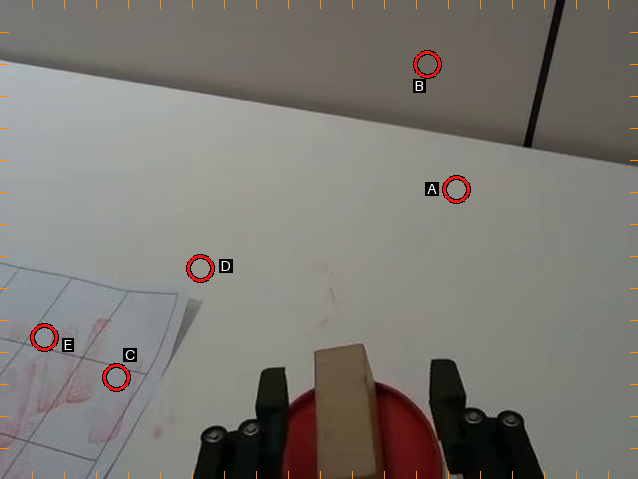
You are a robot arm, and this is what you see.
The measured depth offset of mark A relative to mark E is 0.042 m.
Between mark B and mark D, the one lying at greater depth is mark B.
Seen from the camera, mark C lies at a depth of 0.247 m.
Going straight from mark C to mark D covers 0.069 m.
